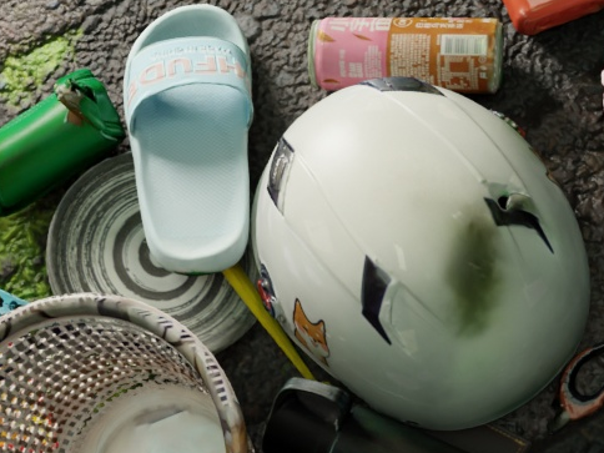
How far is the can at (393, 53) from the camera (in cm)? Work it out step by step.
Edges: (307, 54), (502, 54)
Actual size: about 15.2 cm
Size in pixels = 502 - 307 = 195 px
Focal length: about 1150 px
Distance from the camera = focal length * actual size / size in pixels = 1150 * 15.2 / 195 = 89.6 cm
